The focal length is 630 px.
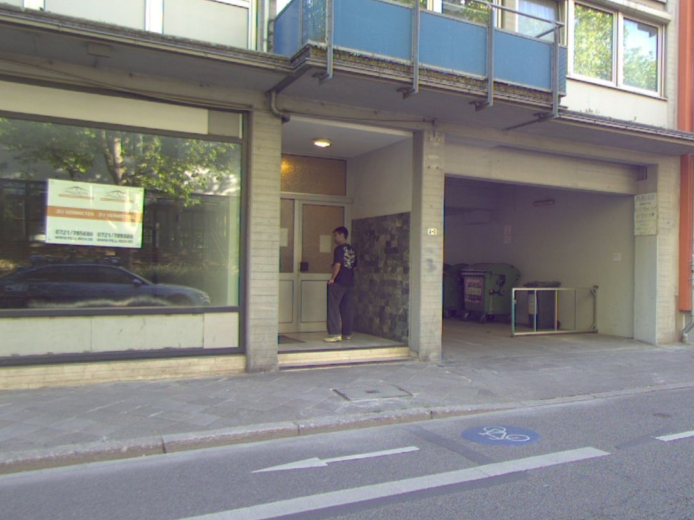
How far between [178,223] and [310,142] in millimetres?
3502

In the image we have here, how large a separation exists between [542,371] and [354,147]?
16.4ft

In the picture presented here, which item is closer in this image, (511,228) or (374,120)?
(374,120)

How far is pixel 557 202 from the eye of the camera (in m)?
14.2

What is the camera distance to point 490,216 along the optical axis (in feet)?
54.1

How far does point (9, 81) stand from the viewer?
7.39 metres

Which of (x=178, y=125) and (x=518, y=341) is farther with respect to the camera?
(x=518, y=341)

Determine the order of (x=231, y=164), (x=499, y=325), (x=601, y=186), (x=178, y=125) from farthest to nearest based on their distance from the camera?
1. (x=499, y=325)
2. (x=601, y=186)
3. (x=231, y=164)
4. (x=178, y=125)

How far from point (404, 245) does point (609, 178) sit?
4910 mm

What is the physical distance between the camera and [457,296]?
16.4 meters

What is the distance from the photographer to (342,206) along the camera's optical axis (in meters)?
11.6

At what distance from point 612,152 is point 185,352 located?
26.2ft

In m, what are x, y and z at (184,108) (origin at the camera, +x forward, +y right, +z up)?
(8.10, -2.00, 1.81)

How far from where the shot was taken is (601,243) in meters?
12.9

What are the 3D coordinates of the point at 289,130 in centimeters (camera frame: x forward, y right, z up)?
(985, -86, 191)

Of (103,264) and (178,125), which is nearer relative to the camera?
(178,125)

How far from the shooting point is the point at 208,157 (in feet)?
32.5

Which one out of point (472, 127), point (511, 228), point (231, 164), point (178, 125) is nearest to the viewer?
point (178, 125)

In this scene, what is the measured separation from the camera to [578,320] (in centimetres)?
1346

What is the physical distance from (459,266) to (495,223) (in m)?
1.53

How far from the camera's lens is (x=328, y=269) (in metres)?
9.85

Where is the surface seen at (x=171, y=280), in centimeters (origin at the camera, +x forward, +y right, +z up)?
(1336, -355, -41)

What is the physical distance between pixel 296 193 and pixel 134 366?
4.39 meters
